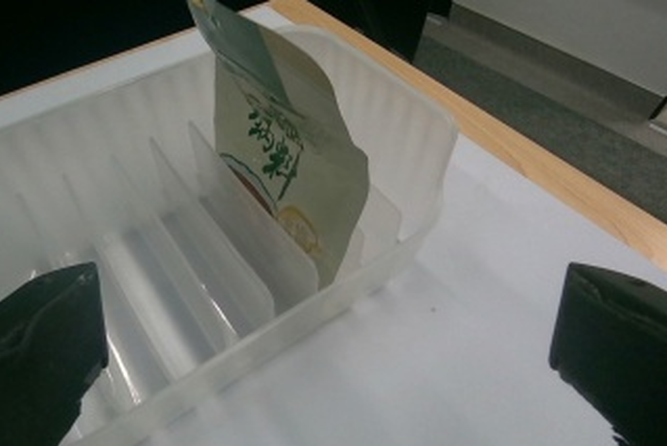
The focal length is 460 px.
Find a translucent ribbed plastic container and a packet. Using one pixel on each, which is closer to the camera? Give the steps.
Translucent ribbed plastic container: at (90, 183), depth ≈ 25.5 cm
Packet: at (287, 149), depth ≈ 20.8 cm
Compare the depths: 20.8 < 25.5
Answer: packet
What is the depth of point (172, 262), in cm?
27.4
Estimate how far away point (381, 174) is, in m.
0.270
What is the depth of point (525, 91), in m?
1.459
